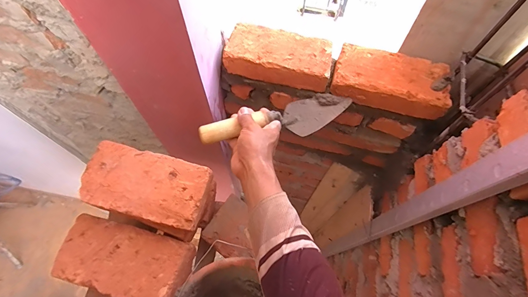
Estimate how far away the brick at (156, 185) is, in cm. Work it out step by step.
Edges: (88, 161), (209, 208)
True size ≈ 21.1 cm
Size in pixels = √((209 - 88)² + (208 - 161)²) = 130 px
Focal length ≈ 280 px
Depth = focal length · true size / size in pixels = 280 · 21.1 / 130 = 45.4 cm
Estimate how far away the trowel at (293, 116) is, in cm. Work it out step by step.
Edges: (202, 143), (352, 102)
True size ≈ 27.6 cm
Size in pixels = √((352 - 202)² + (143 - 102)²) = 156 px
Depth = focal length · true size / size in pixels = 280 · 27.6 / 156 = 49.5 cm
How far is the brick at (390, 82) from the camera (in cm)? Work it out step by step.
Edges: (333, 75), (452, 102)
True size ≈ 22.4 cm
Size in pixels = √((452 - 333)² + (102 - 75)²) = 122 px
Depth = focal length · true size / size in pixels = 280 · 22.4 / 122 = 51.4 cm
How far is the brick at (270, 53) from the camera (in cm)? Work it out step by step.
Edges: (224, 47), (330, 68)
True size ≈ 20.4 cm
Size in pixels = √((330 - 224)² + (68 - 47)²) = 108 px
Depth = focal length · true size / size in pixels = 280 · 20.4 / 108 = 52.9 cm
